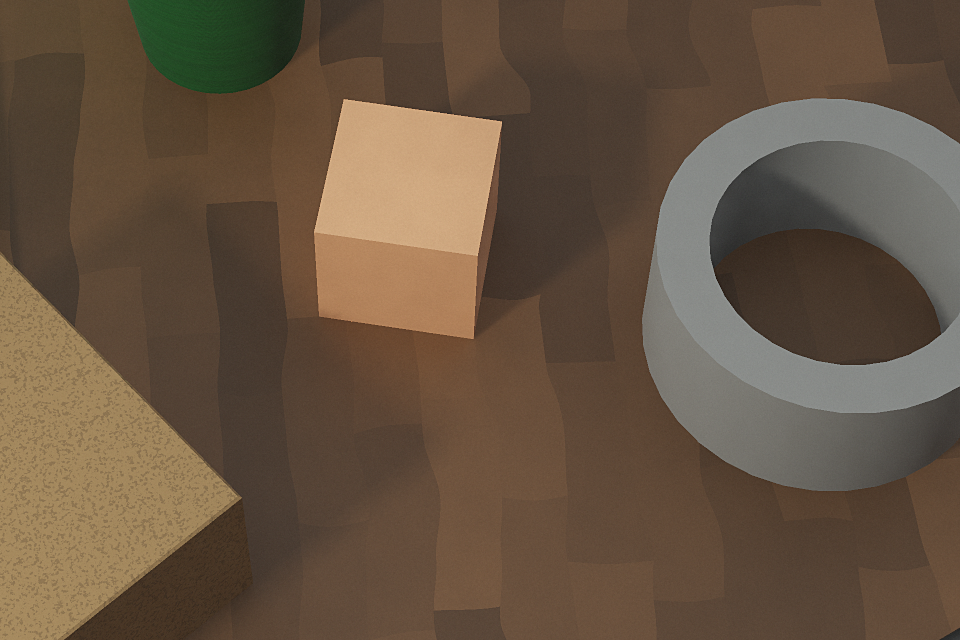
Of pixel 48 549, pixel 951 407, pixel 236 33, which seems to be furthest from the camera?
pixel 236 33

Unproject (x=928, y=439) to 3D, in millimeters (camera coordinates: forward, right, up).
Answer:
(696, 129, -34)

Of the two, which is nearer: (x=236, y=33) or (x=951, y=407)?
(x=951, y=407)

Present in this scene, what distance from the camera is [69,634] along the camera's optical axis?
0.620 metres

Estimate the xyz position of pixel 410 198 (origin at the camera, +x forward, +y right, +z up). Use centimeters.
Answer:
(70.0, -2.0, 3.5)

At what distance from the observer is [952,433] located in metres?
0.706

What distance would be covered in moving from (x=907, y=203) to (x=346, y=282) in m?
0.169

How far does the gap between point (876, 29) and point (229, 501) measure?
0.288 m

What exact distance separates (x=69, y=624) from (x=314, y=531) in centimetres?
9.8

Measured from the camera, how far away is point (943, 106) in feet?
2.561

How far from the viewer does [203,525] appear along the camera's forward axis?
2.088 ft

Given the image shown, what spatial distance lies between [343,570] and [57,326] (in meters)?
0.107

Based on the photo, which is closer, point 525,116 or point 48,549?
point 48,549

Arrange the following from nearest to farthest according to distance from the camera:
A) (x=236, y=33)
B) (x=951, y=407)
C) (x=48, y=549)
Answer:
(x=48, y=549) < (x=951, y=407) < (x=236, y=33)

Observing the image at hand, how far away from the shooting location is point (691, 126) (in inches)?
30.47

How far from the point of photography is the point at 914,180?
71.6 centimetres

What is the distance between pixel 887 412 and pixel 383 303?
15.4 cm

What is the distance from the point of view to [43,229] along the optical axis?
748mm

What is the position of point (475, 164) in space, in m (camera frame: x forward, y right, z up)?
(0.707, -0.001, 0.045)

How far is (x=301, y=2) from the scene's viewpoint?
762mm

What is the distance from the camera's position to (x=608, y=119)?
77.4 centimetres
